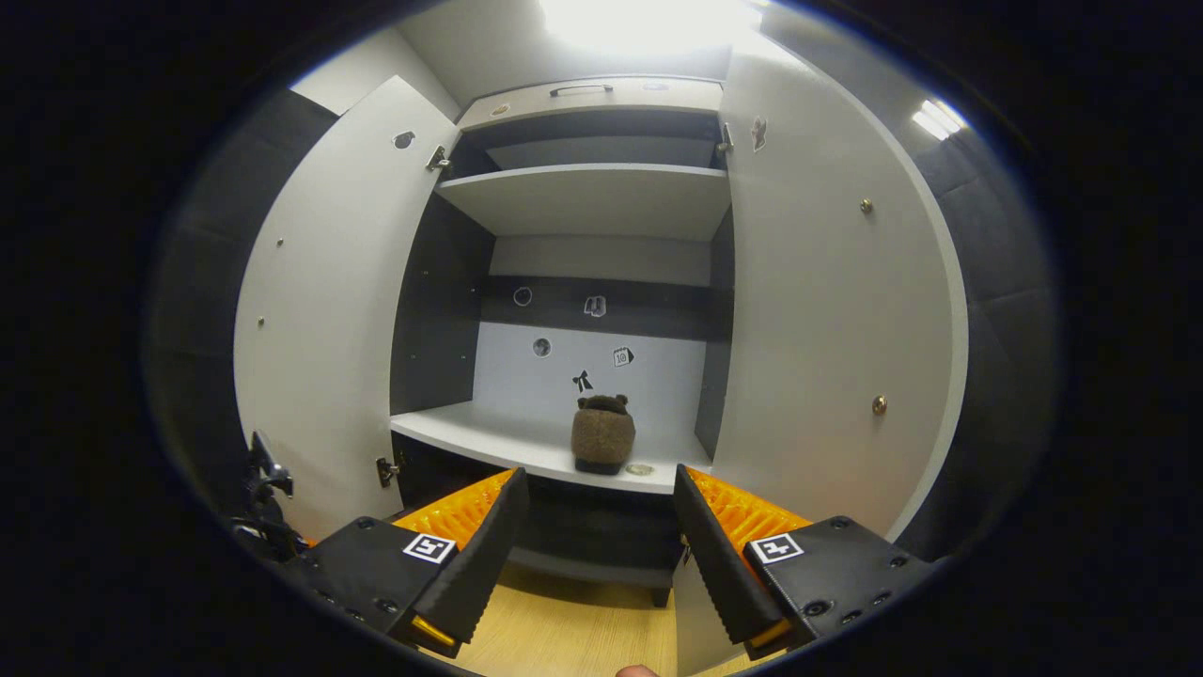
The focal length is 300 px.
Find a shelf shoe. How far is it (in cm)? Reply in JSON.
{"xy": [602, 435], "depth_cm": 33.1}
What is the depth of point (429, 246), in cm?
42.7
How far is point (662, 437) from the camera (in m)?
0.519
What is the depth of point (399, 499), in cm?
34.9
